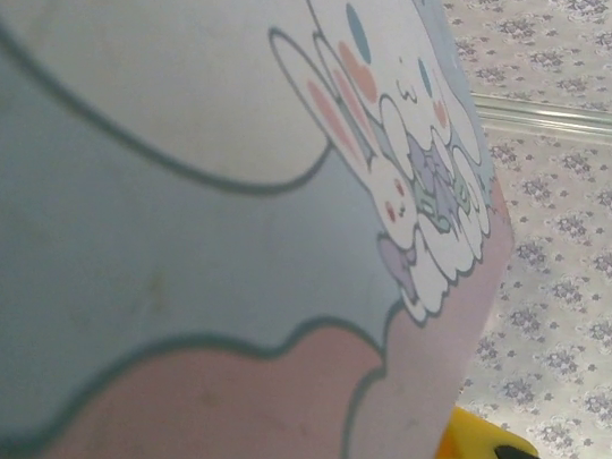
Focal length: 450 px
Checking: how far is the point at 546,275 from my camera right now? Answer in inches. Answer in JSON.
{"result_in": 28.2}
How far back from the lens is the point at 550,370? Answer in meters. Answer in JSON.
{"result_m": 0.692}
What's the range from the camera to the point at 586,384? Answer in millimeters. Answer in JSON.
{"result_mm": 679}
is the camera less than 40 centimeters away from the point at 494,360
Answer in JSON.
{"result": false}
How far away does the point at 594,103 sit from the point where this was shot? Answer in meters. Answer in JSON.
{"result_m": 0.713}
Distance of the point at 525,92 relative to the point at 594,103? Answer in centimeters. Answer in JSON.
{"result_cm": 11.2}
